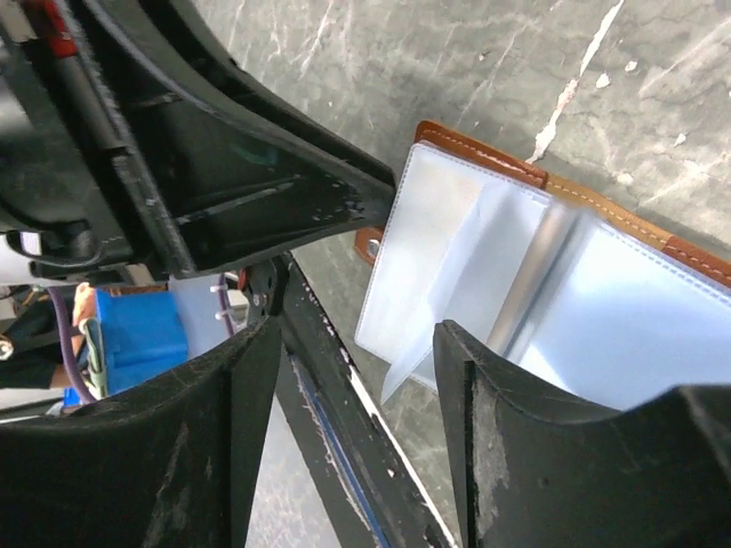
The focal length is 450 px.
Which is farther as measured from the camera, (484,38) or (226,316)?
(226,316)

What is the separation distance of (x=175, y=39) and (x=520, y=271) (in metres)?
0.146

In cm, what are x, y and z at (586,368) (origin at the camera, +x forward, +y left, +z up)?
(13.9, -6.6, -3.0)

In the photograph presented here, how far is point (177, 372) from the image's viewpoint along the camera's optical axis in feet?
0.321

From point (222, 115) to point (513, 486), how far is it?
0.434ft

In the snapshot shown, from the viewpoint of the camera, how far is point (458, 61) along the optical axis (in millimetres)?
187

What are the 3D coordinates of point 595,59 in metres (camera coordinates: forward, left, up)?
(0.139, -0.069, 0.066)

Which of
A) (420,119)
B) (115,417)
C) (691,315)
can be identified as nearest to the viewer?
(115,417)

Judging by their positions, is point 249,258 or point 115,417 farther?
point 249,258

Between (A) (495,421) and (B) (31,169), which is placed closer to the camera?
(A) (495,421)

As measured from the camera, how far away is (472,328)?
0.169 meters

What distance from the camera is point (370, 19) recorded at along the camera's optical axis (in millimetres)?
235

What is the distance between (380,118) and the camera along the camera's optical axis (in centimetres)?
23.4

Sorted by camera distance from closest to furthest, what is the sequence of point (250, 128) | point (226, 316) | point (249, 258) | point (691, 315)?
point (691, 315), point (250, 128), point (249, 258), point (226, 316)

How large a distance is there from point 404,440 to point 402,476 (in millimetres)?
21

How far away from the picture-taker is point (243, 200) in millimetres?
163

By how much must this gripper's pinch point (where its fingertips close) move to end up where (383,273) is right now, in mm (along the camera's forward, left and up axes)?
(35, -7, 16)

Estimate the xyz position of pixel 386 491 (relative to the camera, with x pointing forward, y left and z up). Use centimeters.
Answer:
(25.8, -0.7, -12.7)

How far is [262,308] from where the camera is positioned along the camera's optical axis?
0.376 m

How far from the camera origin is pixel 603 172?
0.459 feet

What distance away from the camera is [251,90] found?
0.168 metres

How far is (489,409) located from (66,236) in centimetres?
17.2

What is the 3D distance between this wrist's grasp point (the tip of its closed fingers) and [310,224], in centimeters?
4.7

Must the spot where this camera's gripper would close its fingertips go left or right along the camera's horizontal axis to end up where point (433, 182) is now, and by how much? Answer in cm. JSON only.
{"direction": "right", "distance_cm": 2.4}

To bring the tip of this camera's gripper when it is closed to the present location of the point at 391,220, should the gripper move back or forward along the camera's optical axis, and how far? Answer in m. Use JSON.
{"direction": "forward", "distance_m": 0.028}

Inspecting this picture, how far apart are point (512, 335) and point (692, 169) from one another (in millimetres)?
75

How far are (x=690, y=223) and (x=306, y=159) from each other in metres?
0.120
